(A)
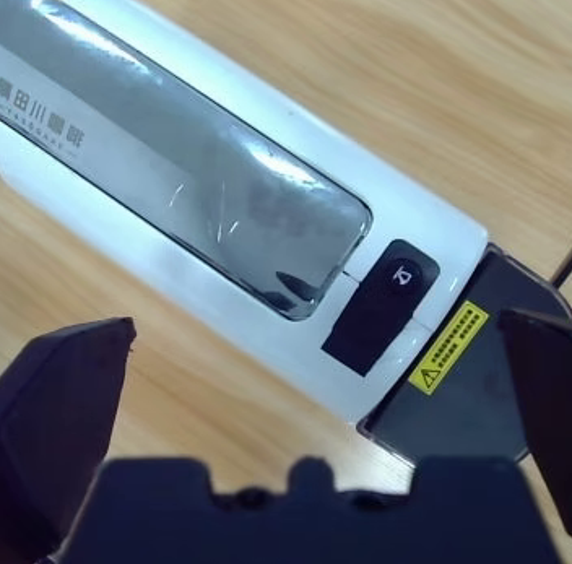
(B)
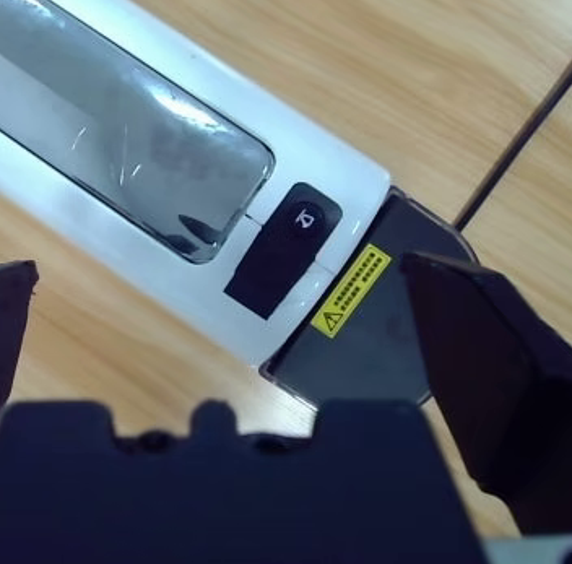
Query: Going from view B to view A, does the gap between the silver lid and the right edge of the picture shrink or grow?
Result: Shrink.
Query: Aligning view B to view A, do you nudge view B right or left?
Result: Right.
